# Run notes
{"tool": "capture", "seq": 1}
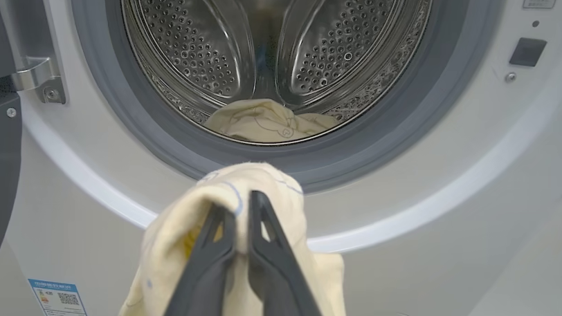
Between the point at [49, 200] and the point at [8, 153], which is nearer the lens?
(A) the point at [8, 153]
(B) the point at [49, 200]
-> A
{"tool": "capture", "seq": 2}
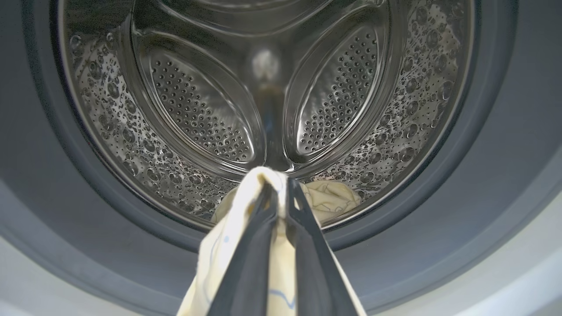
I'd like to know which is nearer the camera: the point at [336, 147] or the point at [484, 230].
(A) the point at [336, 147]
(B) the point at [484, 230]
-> B
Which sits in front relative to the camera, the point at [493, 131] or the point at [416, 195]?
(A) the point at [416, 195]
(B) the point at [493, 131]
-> B
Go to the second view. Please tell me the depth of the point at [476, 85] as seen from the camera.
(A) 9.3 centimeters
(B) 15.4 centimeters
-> B
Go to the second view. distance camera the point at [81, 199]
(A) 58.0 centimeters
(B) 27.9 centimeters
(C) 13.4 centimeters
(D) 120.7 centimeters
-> C
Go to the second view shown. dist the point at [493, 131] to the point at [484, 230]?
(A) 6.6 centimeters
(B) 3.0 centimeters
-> A
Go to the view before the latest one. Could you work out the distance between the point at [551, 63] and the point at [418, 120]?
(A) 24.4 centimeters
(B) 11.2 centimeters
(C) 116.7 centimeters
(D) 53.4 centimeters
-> B
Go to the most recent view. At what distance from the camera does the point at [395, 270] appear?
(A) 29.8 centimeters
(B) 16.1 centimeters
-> B
